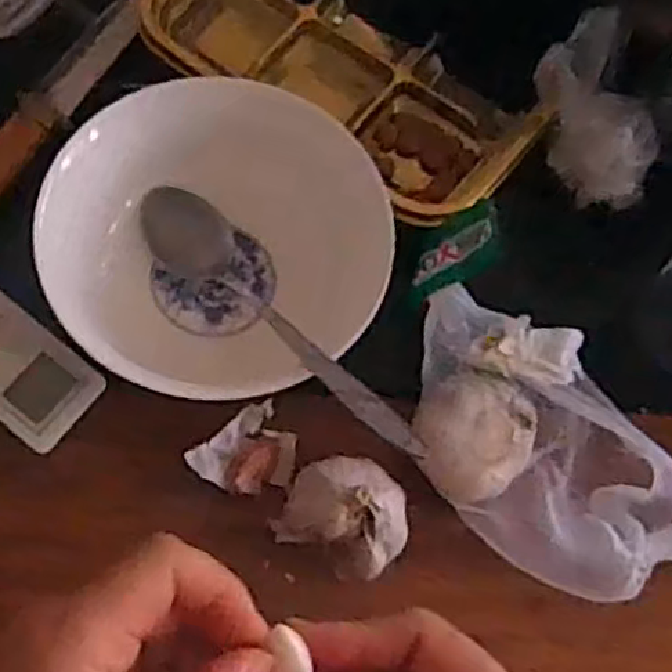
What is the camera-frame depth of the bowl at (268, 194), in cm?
43.2
